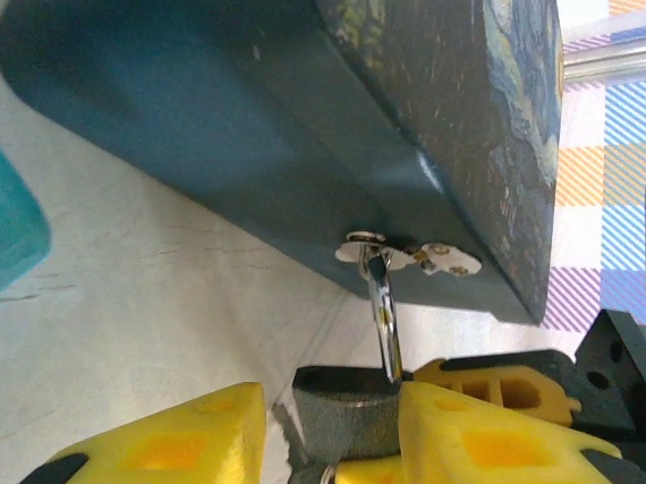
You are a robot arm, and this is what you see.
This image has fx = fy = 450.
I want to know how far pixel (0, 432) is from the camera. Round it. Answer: Approx. 9 cm
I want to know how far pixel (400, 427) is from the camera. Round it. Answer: Approx. 9 cm
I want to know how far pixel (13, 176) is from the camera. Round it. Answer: Approx. 7 cm
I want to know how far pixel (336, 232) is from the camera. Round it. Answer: Approx. 12 cm
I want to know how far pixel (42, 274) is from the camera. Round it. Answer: Approx. 9 cm
